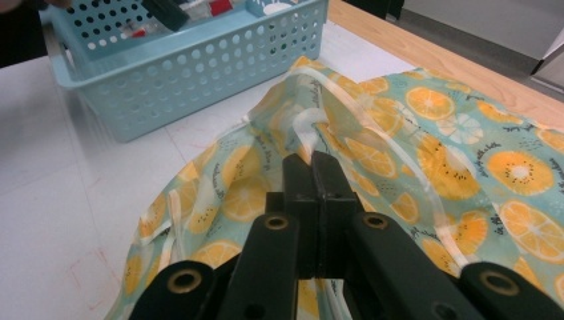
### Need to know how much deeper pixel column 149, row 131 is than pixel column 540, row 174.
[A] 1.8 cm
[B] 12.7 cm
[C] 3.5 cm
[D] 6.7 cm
D

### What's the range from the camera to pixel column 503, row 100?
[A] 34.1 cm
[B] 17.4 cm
A

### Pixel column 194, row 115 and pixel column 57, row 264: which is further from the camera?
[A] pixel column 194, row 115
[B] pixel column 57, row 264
A

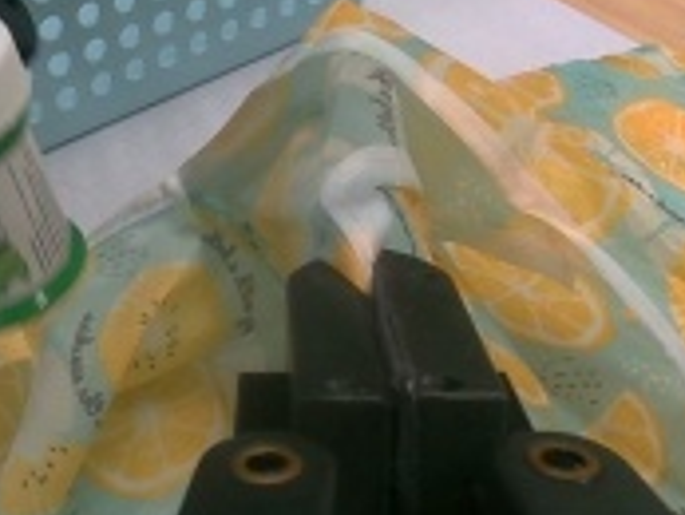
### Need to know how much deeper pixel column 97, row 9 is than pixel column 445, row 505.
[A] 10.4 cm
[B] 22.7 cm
B

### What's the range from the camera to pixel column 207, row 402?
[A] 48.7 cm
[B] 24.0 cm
B

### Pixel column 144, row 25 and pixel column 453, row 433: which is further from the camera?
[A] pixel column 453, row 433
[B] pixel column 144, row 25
B

